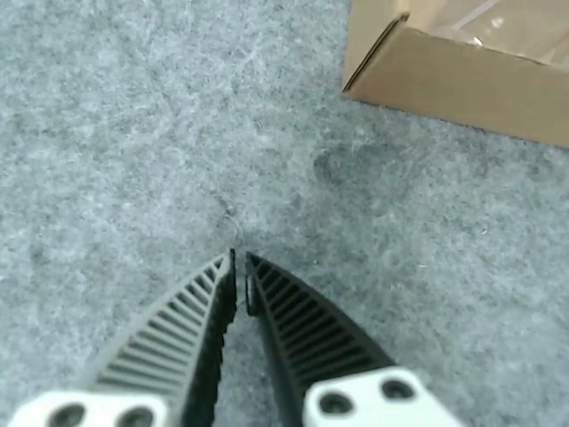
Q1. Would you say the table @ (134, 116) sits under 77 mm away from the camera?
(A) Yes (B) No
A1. (B) No

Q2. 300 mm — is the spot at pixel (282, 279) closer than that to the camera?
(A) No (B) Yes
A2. (B) Yes

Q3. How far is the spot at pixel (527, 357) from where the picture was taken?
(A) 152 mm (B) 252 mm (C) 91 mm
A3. (A) 152 mm

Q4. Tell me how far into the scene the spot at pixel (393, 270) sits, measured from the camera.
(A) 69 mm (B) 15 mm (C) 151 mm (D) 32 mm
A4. (C) 151 mm

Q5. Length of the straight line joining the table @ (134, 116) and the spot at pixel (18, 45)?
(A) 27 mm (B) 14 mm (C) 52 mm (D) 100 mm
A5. (C) 52 mm

